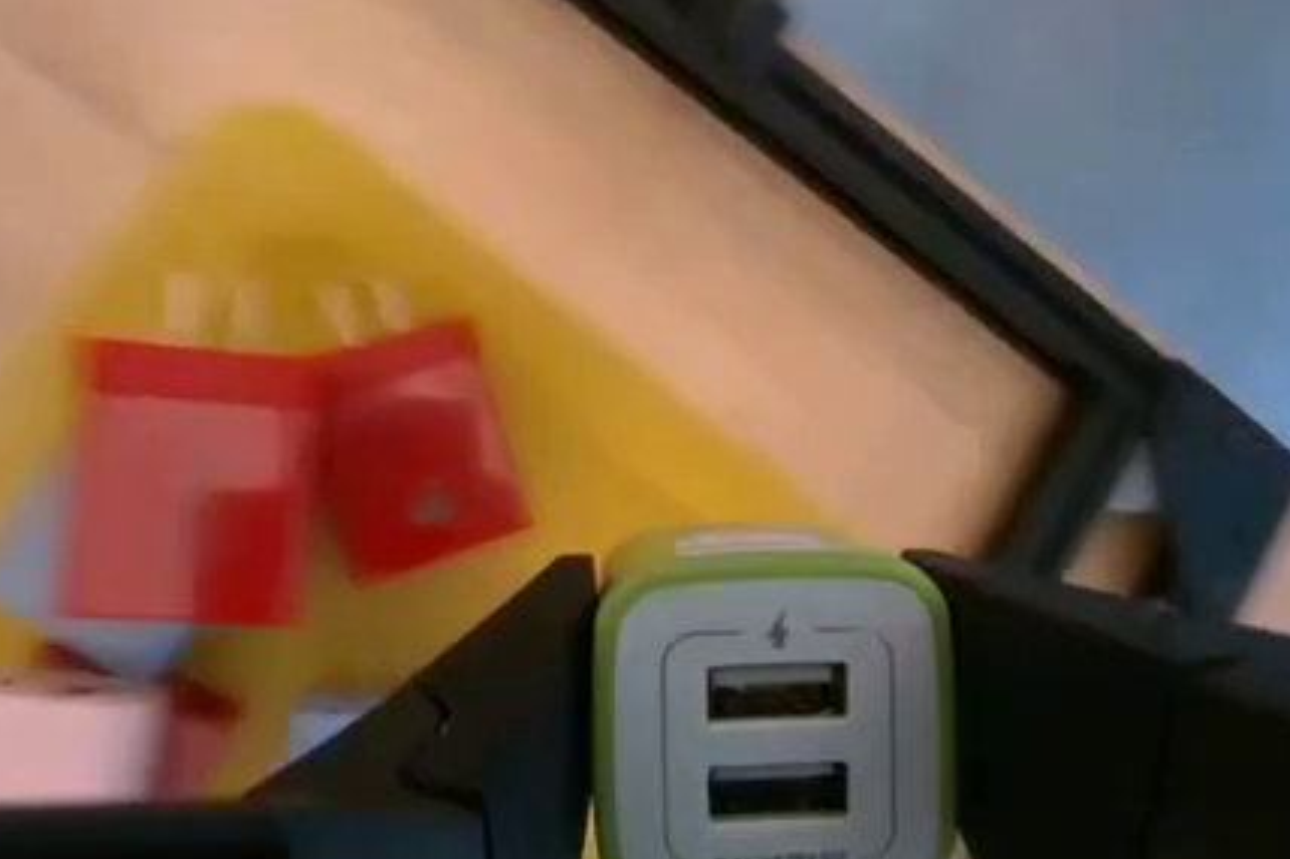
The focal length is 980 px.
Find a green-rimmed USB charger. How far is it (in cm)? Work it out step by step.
Position in the image: (773, 628)
Edge pixels: (595, 726), (947, 726)
Size in the image = 947 - 595 = 352 px
Physical size ~ 3.0 cm
Distance = focal length * physical size / size in the image = 980 * 3.0 / 352 = 8.4 cm
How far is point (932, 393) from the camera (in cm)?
29.7
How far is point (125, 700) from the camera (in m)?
0.194
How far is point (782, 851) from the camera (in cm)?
8.3
